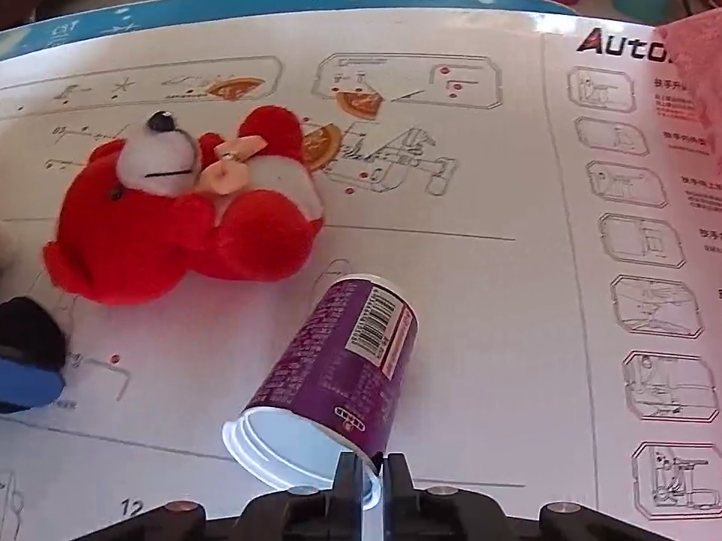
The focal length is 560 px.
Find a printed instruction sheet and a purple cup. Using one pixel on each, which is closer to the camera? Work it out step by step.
Printed instruction sheet: at (523, 170), depth ≈ 26.5 cm
Purple cup: at (328, 399), depth ≈ 14.0 cm
Depths: 14.0 < 26.5
Answer: purple cup
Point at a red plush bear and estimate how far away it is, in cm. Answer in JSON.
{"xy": [157, 206], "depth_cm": 18.4}
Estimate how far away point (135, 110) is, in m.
0.301
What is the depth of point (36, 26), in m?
0.399
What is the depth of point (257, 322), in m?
0.219
